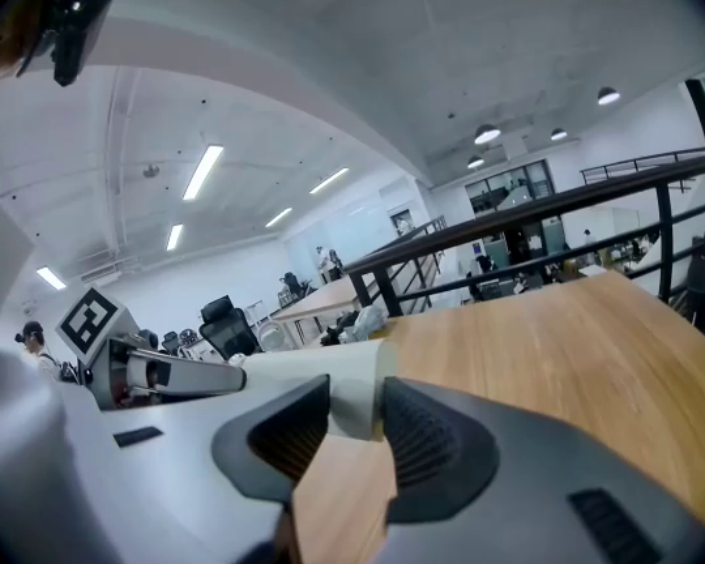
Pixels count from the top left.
| the point at (x=306, y=174) observed depth | 4.81 m |
| sensor-to-point at (x=248, y=287) distance | 5.48 m |
| Euclidean distance the case near (x=316, y=367) to the point at (x=256, y=145) | 4.28 m |
